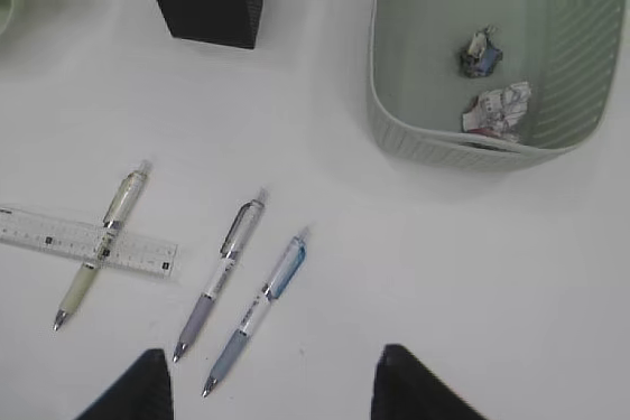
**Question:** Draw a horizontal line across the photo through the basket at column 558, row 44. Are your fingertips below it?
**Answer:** yes

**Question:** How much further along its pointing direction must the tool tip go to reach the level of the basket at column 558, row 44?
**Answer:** approximately 35.5 cm

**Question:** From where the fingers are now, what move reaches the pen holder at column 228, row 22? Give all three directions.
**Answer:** left: 2.5 cm, up: 5.5 cm, forward: 36.6 cm

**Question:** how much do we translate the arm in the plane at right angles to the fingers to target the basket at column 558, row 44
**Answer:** right: 23.4 cm, up: 3.9 cm

